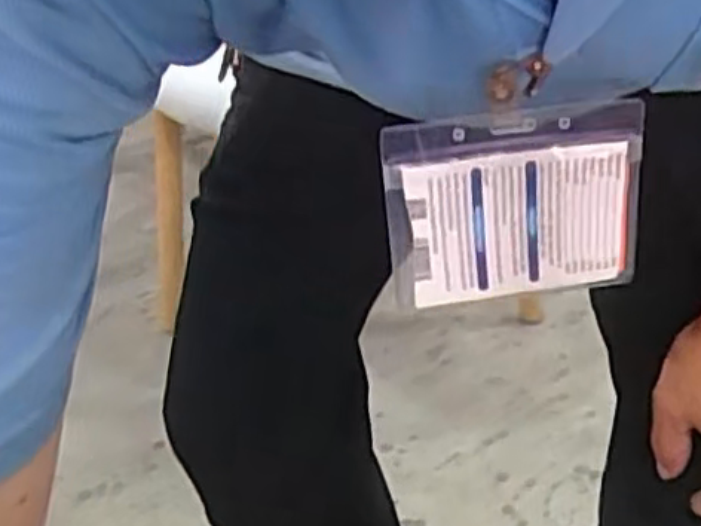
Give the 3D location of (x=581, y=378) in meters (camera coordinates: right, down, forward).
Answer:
(0.330, 0.165, 1.292)

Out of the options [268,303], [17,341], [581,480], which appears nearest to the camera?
[17,341]

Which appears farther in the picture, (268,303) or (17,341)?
(268,303)

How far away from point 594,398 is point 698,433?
0.727 metres

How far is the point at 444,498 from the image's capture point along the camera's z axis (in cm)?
114.3

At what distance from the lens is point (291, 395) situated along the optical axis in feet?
2.169

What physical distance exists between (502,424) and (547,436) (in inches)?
2.79

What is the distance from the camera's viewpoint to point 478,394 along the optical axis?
4.372 ft

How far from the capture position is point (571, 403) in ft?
4.110

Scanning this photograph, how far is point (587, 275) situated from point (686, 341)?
0.176 meters

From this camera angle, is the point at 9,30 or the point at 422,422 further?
the point at 422,422

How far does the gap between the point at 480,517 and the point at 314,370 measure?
524 mm

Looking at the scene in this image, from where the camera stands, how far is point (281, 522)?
689 mm

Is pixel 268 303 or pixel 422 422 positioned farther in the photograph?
pixel 422 422

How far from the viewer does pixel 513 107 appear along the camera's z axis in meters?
0.338

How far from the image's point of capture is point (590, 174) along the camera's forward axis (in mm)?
356

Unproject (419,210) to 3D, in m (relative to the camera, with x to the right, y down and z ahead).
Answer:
(0.027, -0.021, 0.360)

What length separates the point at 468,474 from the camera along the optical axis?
1173 mm

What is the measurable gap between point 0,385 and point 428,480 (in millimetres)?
995

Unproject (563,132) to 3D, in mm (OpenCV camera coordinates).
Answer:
(82, -50, 347)

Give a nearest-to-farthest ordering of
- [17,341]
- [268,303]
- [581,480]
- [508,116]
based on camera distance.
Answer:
[17,341], [508,116], [268,303], [581,480]

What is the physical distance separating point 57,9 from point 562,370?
1.207m

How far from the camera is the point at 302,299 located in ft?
2.096
